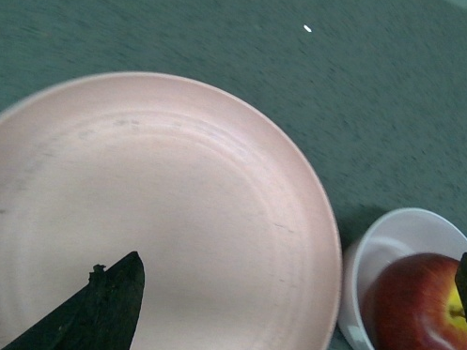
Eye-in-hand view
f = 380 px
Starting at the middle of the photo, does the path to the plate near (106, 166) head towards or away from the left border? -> towards
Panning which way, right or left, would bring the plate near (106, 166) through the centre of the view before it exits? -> left
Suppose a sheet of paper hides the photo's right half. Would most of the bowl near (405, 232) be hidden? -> yes
